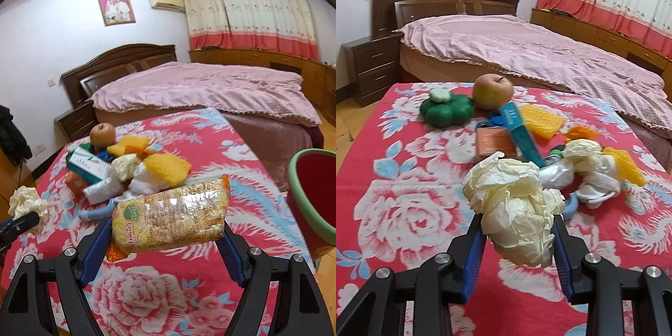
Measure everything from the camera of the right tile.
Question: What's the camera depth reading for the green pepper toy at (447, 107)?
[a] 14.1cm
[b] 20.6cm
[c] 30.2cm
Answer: [c] 30.2cm

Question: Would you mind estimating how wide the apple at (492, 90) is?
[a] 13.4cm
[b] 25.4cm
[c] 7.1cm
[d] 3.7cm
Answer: [c] 7.1cm

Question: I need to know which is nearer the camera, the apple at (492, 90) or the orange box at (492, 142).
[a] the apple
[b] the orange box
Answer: [b] the orange box

